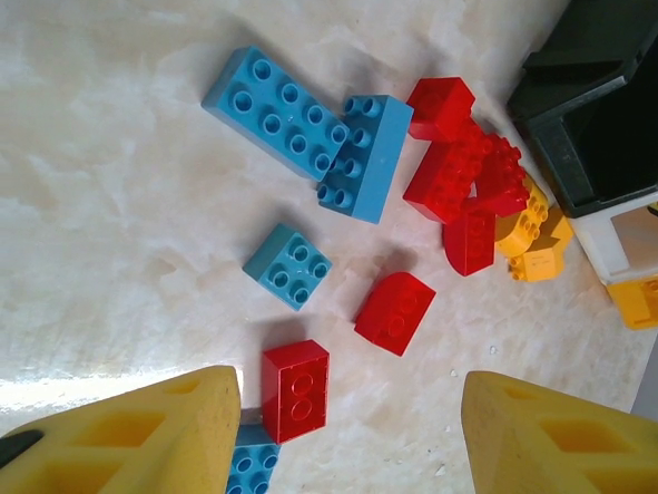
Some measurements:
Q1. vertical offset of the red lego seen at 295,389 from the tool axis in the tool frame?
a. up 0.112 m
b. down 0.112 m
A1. b. down 0.112 m

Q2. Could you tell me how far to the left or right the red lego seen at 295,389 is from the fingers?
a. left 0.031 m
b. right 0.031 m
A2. a. left 0.031 m

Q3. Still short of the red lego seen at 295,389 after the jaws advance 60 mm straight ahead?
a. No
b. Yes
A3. b. Yes

